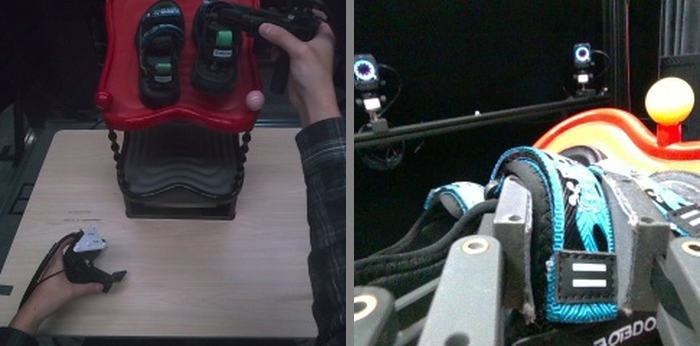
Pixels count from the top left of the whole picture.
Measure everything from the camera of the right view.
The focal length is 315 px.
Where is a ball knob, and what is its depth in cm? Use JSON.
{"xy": [668, 101], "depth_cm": 21.9}
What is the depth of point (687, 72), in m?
1.283
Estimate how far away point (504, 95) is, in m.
1.253
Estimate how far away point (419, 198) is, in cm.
117.6
